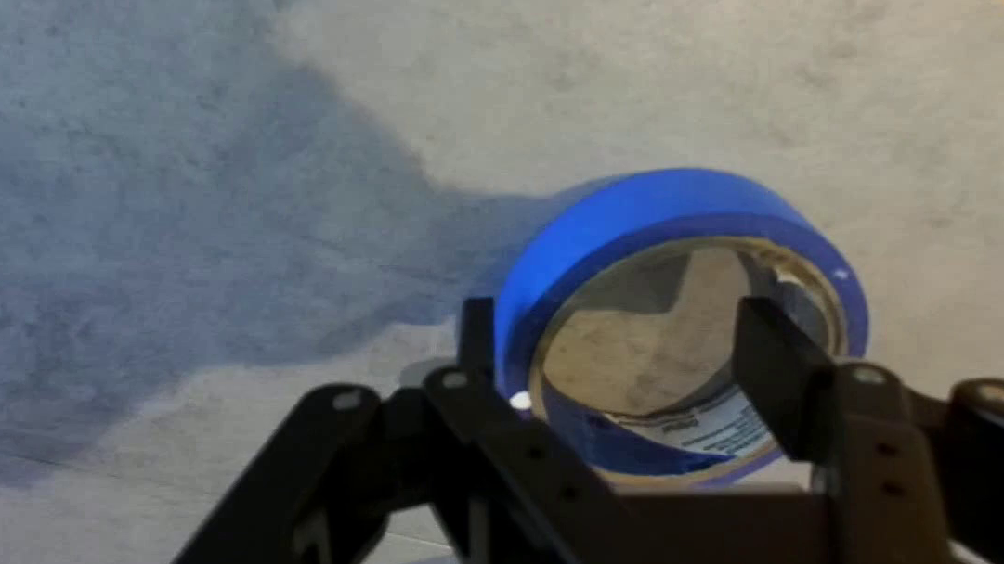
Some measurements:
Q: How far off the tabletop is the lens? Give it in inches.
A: It's 6.0 inches up.
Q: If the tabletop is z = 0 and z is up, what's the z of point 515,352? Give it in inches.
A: Its height is 0.9 inches.
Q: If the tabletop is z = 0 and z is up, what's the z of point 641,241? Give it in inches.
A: Its height is 0.9 inches.
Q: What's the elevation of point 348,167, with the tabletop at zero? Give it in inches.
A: It's 0.0 inches up.
